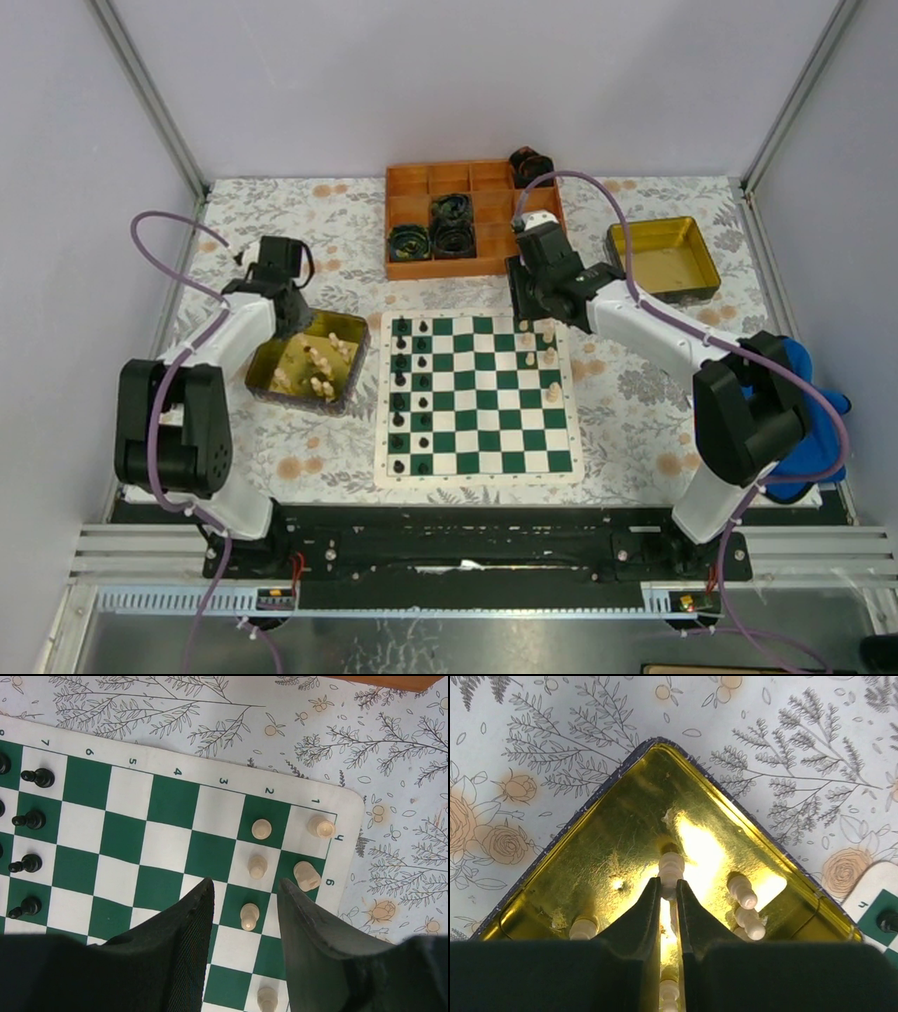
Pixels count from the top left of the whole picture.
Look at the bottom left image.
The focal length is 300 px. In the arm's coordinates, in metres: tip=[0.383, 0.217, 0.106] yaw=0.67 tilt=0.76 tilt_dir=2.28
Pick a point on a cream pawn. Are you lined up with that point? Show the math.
Cream pawn: at (249, 916)
Where the gripper would land if lowered straight down: (252, 856)
Gap right in the picture ≈ -0.002 m
Gap up in the picture ≈ -0.046 m
Picture right, in the arm's axes = (cos(yaw), sin(yaw)) = (cos(0.67), sin(0.67)) = (0.784, 0.621)
Picture up, in the arm's axes = (-sin(yaw), cos(yaw)) = (-0.621, 0.784)
Move = gap right × picture right + gap up × picture up = -0.002 × (0.784, 0.621) + (-0.046) × (-0.621, 0.784) = (0.027, -0.037) m
New position = tip + move = (0.383, 0.217) + (0.027, -0.037) = (0.410, 0.180) m
Distance to move = √(0.027² + (-0.037)²) = 0.046 m
Lined up (within 0.02 m)? 0.046 ≥ 0.02, so no
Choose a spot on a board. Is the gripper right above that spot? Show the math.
Board: at (127, 836)
Where the gripper would land if lowered straight down: (252, 856)
Gap right in the picture ≈ -0.103 m
Gap up in the picture ≈ 0.017 m
Picture right, in the arm's axes = (cos(yaw), sin(yaw)) = (cos(0.67), sin(0.67)) = (0.784, 0.621)
Picture up, in the arm's axes = (-sin(yaw), cos(yaw)) = (-0.621, 0.784)
Move = gap right × picture right + gap up × picture up = -0.103 × (0.784, 0.621) + 0.017 × (-0.621, 0.784) = (-0.091, -0.051) m
New position = tip + move = (0.383, 0.217) + (-0.091, -0.051) = (0.292, 0.166) m
Distance to move = √((-0.091)² + (-0.051)²) = 0.104 m
Lined up (within 0.02 m)? 0.104 ≥ 0.02, so no
